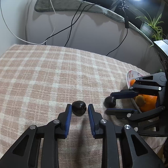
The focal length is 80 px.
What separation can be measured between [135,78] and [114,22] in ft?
0.978

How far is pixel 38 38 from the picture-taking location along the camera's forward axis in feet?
1.035

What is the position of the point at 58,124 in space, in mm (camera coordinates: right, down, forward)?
(-26, 42, 71)

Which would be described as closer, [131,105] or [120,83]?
[131,105]

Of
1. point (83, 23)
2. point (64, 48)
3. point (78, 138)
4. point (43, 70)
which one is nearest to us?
point (78, 138)

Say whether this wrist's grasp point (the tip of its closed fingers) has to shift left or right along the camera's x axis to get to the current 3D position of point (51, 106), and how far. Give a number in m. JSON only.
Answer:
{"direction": "left", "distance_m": 0.047}

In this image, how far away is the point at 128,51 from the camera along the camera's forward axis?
1.447ft

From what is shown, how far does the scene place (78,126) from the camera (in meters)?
0.114

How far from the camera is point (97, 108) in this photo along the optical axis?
14.6cm

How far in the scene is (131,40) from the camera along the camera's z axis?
37.0cm

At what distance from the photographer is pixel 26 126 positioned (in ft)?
0.276

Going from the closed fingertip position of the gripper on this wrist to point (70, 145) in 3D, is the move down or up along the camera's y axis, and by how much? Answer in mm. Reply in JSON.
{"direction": "down", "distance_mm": 52}

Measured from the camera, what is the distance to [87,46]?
1.336ft

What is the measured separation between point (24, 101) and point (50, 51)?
0.159 metres

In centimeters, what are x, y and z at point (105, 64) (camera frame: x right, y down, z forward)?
(7.0, -6.3, 24.8)

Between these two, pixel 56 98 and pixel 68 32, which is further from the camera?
pixel 68 32

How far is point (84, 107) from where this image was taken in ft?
0.398

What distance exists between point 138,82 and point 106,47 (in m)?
0.350

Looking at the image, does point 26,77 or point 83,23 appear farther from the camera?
point 83,23

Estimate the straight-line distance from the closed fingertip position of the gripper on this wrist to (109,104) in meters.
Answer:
0.057

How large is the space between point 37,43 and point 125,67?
45.0 centimetres

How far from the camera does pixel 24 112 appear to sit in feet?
0.315

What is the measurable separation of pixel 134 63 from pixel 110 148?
2.166 feet

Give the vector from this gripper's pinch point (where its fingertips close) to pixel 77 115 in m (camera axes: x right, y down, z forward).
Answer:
(-0.005, 0.014, -0.003)

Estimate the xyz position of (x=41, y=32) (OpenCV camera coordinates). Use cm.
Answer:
(-20.7, -26.1, 29.4)

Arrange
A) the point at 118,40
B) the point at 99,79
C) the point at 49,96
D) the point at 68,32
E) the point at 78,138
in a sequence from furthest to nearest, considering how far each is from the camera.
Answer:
1. the point at 118,40
2. the point at 68,32
3. the point at 99,79
4. the point at 49,96
5. the point at 78,138

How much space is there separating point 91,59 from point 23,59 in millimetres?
199
